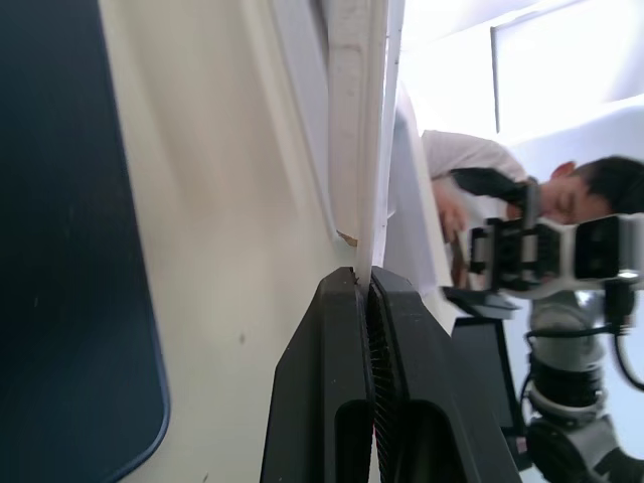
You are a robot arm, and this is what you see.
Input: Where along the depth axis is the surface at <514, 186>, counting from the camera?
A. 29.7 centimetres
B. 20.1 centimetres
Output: A. 29.7 centimetres
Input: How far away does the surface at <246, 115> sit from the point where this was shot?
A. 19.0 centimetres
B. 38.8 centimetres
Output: A. 19.0 centimetres
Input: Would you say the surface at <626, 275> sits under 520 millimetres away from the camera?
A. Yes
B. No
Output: A. Yes
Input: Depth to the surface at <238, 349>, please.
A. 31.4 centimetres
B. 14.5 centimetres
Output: B. 14.5 centimetres
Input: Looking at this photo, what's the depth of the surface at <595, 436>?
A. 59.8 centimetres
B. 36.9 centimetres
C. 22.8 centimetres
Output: B. 36.9 centimetres
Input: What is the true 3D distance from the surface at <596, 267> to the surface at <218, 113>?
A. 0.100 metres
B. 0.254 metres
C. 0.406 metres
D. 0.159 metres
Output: B. 0.254 metres
